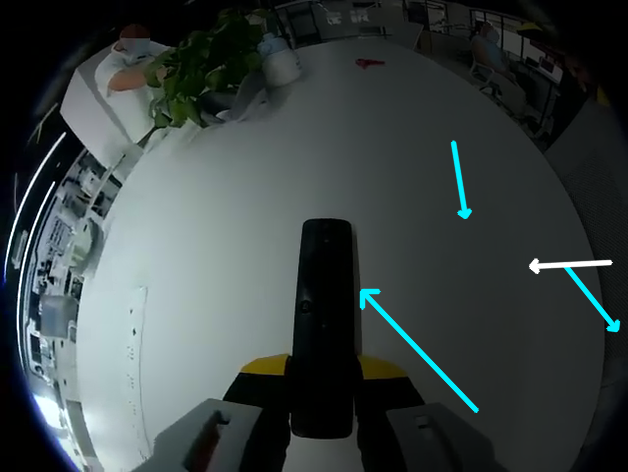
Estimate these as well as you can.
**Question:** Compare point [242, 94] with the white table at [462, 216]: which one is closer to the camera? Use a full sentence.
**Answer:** From the camera's viewpoint, the closer of point [242, 94] and the white table at [462, 216] is the white table at [462, 216].

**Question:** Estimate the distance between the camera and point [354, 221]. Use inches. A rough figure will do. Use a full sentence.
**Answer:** Point [354, 221] is at a depth of 7 inches.

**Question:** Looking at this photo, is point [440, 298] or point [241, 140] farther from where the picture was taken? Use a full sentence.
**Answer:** Of point [440, 298] and point [241, 140], the one sitting further away is point [241, 140].

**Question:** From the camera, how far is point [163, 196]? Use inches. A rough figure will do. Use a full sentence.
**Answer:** From the viewpoint of this photo, point [163, 196] is 11 inches away.

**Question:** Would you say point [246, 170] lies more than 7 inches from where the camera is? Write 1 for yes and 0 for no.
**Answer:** 1

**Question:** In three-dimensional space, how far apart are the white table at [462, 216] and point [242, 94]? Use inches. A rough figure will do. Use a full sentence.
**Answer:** The 3D distance between the white table at [462, 216] and point [242, 94] comes to 15 inches.

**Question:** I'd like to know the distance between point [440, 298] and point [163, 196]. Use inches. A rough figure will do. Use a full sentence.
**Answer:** The real-world distance between point [440, 298] and point [163, 196] is approximately 17 inches.

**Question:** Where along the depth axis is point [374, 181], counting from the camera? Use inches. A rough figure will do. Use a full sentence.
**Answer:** In this image, the depth of point [374, 181] is roughly 7 inches.

